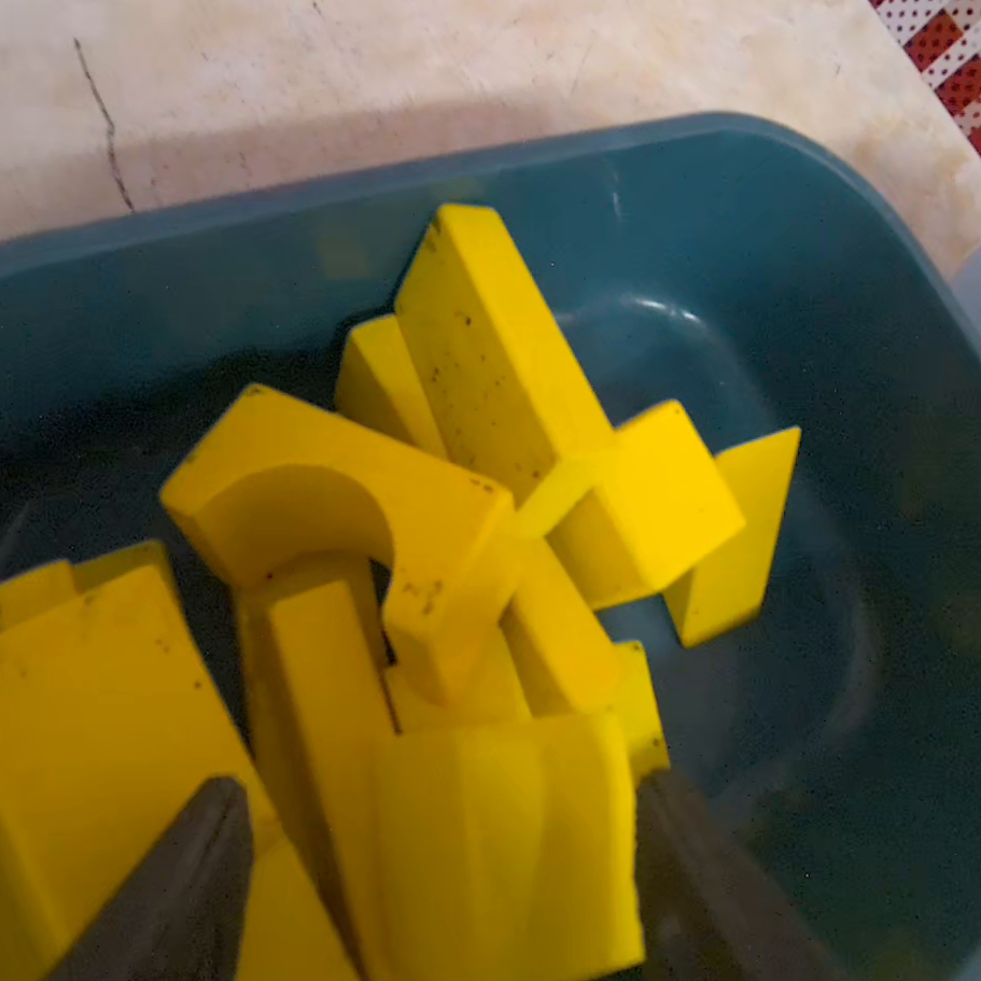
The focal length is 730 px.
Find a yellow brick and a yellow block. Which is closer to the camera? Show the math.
Yellow brick: at (288, 485), depth: about 13.7 cm
Yellow block: at (718, 598), depth: about 19.3 cm
Depths: 13.7 < 19.3
Closer: yellow brick
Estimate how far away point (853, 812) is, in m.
0.175
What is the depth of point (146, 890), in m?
0.073
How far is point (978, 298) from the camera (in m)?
0.244
